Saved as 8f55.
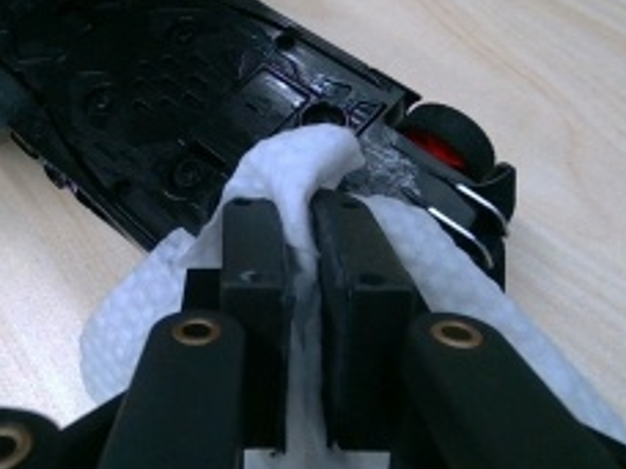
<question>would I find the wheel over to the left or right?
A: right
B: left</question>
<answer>A</answer>
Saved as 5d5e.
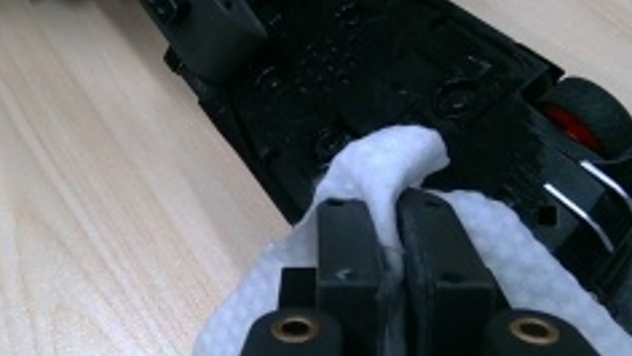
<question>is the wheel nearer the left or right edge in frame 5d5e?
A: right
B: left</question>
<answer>A</answer>
